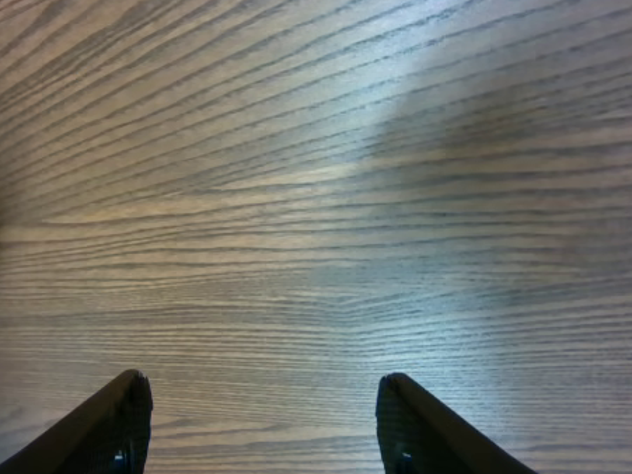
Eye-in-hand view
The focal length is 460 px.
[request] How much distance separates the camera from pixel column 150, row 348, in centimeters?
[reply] The camera is 31 cm from pixel column 150, row 348.
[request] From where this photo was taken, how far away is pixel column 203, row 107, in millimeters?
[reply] Close to 233 mm.
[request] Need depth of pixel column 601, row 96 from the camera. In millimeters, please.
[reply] It's about 192 mm away.
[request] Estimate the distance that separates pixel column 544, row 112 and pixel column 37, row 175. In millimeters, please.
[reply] Roughly 289 mm.
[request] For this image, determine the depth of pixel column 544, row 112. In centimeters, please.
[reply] The depth is 20 cm.
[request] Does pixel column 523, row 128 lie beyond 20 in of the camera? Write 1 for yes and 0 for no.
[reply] 0
